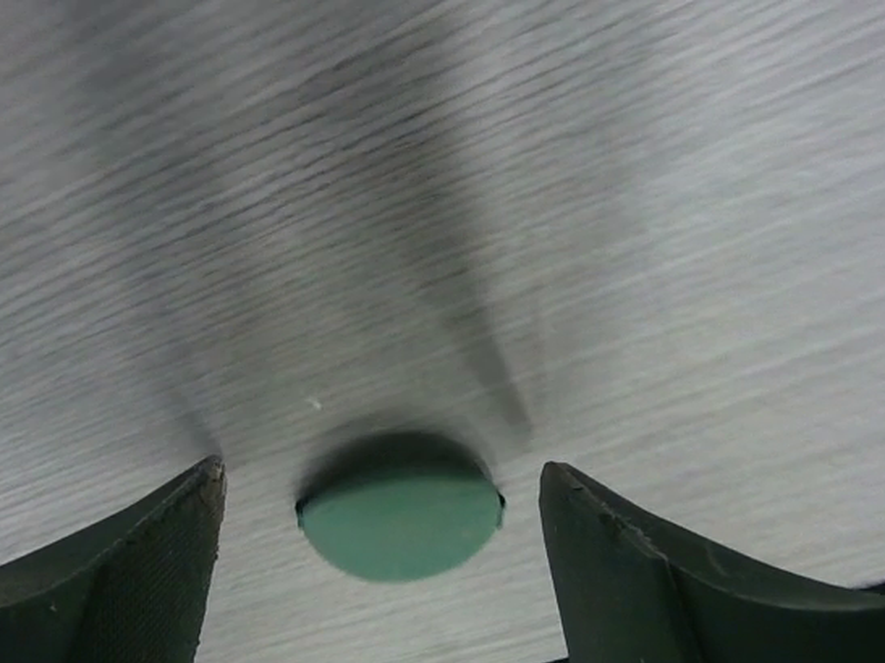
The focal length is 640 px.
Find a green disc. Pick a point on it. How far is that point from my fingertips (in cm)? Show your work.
Where the fingertips would meet: at (388, 469), depth ≈ 14.9 cm
Green disc: at (395, 526), depth ≈ 16.1 cm
Forward = object depth - fingertip depth = 16.1 - 14.9 = 1.2 cm
Right of the fingertips ≈ 0.2 cm
Down from the fingertips ≈ 1.6 cm
Total distance = sqrt(forward^2 + right^2 + down^2) = sqrt(1.2^2 + 0.2^2 + 1.6^2) = 2.0 cm
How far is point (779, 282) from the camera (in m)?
0.13
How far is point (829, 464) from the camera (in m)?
0.17
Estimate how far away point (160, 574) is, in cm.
10.6
